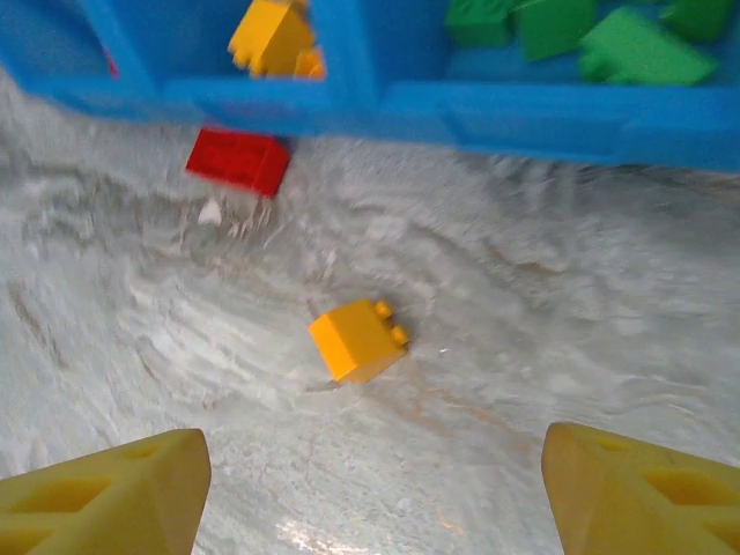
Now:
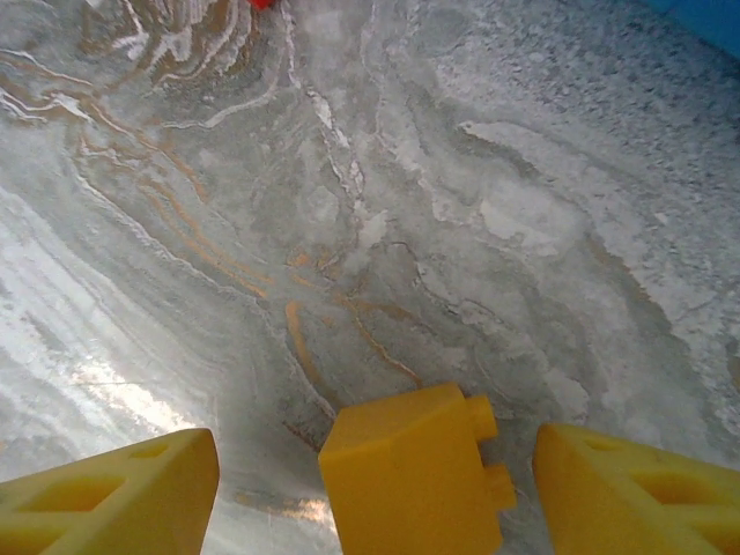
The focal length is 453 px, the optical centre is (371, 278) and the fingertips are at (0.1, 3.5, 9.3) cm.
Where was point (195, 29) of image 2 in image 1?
[253, 215]
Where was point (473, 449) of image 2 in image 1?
[375, 319]
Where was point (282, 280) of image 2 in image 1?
[303, 292]
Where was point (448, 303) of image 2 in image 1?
[365, 274]
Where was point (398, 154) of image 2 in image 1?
[331, 227]
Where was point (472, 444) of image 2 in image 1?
[374, 317]
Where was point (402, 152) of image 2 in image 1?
[333, 225]
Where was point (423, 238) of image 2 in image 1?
[349, 253]
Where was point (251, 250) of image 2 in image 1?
[289, 285]
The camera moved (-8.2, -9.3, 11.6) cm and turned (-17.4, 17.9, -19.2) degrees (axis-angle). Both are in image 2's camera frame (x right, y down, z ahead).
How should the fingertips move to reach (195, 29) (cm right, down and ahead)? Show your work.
Same point in image 1: (253, 215)
Lens distortion: small
Corrected for the turn = (253, 215) rotated by (17.4, -17.9, 19.2) degrees = (122, -32)
Shift in x = 122 − 195 = -73 px
Pixels from centre = 122 − 371 = -249 px
Depth = (focal length × move right − pixels from centre × move ahead) ÷ shift = (453 × (-8.2) − (-249) × 11.6) ÷ (-73) = (-3714.6 − (-2888.4)) ÷ (-73) = -826.2 ÷ (-73) = 11.3 cm
Right of the camera = (x − centre x) × depth ÷ focal length = (195 − 371) × 11.3 ÷ 453 = -4.4 cm
Down from the camera = (y − centre y) × depth ÷ focal length = (29 − 278) × 11.3 ÷ 453 = -6.2 cm
From the fingertips = (right, down, depth) − fingertips = (-4.4, -6.2, 11.3) − (0.1, 3.5, 9.3) = (-4.5, -9.7, 2.0) cm
Between the fingers? no
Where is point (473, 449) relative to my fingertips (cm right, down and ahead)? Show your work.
Same point in image 1: (375, 319)
Lens distortion: small
Corrected for the turn = (375, 319) rotated by (17.4, -17.9, 19.2) degrees = (239, 154)
Shift in y = 154 − 449 = -295 px
Pixels from centre = 154 − 278 = -124 px
Depth = (focal length × move down − pixels from centre × move ahead) ÷ shift = (453 × (-9.3) − (-124) × 11.6) ÷ (-295) = (-4212.9 − (-1438.4)) ÷ (-295) = -2774.5 ÷ (-295) = 9.4 cm
Right of the camera = (x − centre x) × depth ÷ focal length = (473 − 371) × 9.4 ÷ 453 = 2.1 cm
Down from the camera = (y − centre y) × depth ÷ focal length = (449 − 278) × 9.4 ÷ 453 = 3.5 cm
From the fingertips = (right, down, depth) − fingertips = (2.1, 3.5, 9.4) − (0.1, 3.5, 9.3) = (2.0, 0.0, 0.1) cm
Between the fingers? maybe
